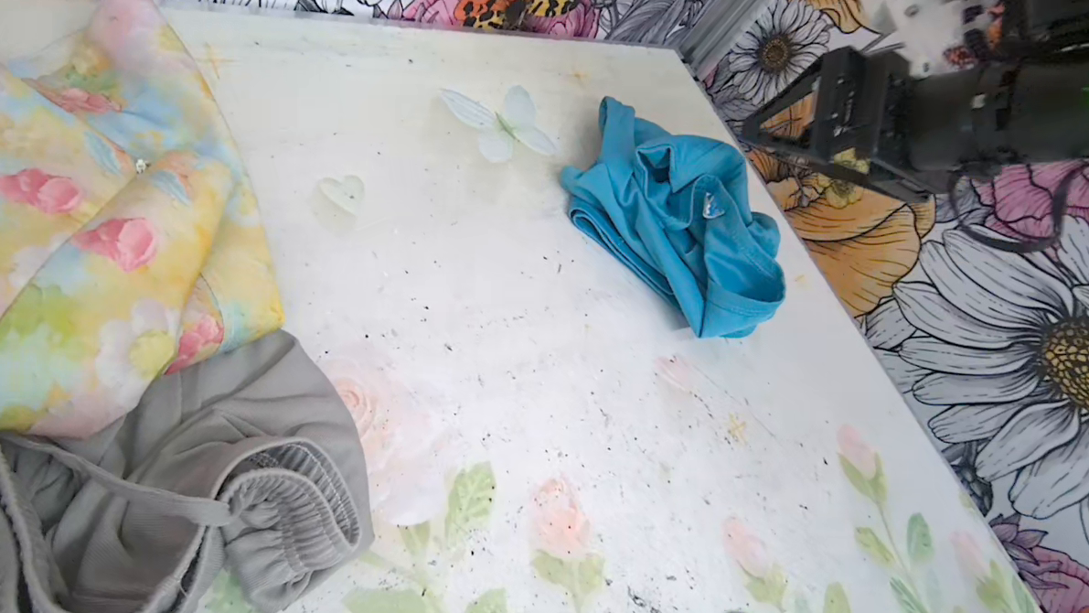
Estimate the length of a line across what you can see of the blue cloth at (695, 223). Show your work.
True size ≈ 19.4 cm
Edge pixels: (602, 139), (782, 301)
Size in the image = √((782 - 602)² + (301 - 139)²) = 242 px
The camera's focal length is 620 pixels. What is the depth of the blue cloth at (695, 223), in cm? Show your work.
Distance = focal length × true size / size in the image = 620 × 19.4 / 242 = 49.7 cm
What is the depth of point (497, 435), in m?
0.406
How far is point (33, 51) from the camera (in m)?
0.398
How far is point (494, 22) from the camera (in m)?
0.660
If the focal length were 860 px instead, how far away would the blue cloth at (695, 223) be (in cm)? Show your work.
Distance = focal length × true size / size in the image = 860 × 19.4 / 242 = 68.9 cm
